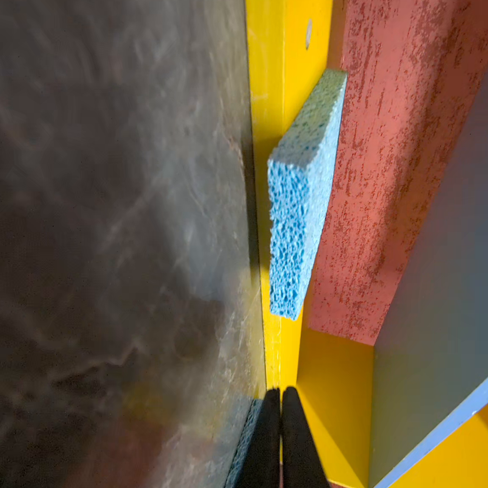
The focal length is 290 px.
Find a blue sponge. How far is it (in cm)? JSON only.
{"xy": [303, 158], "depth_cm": 9.4}
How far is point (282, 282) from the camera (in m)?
0.123
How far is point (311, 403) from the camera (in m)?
0.444
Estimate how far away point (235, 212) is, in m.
0.107
